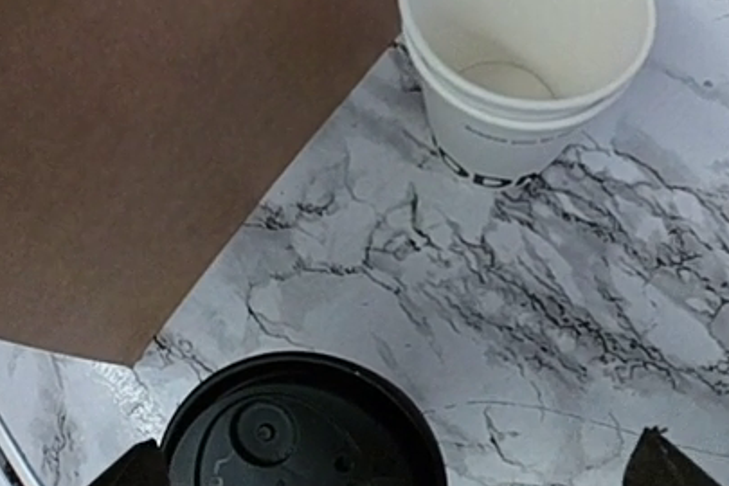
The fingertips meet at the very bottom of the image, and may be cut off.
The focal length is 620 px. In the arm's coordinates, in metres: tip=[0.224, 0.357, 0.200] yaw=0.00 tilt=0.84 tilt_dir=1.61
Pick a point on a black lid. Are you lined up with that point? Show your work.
Black lid: at (308, 477)
Going straight down, the gripper lands at: (407, 451)
Gap right in the image ~ -0.027 m
Gap up in the image ~ -0.008 m
Image right, in the arm's axes = (cos(yaw), sin(yaw)) = (cos(0.00), sin(0.00)) = (1.000, 0.000)
Image up, in the arm's axes = (-sin(yaw), cos(yaw)) = (0.000, 1.000)
Move = gap right * image right + gap up * image up = -0.027 * (1.000, 0.000) + (-0.008) * (0.000, 1.000) = (-0.027, -0.008) m
Goal = tip + move = (0.224, 0.357) + (-0.027, -0.008) = (0.197, 0.349) m
Distance to move = sqrt((-0.027)**2 + (-0.008)**2) = 0.028 m
Lined up (within 0.02 m)? 0.028 >= 0.02, so no
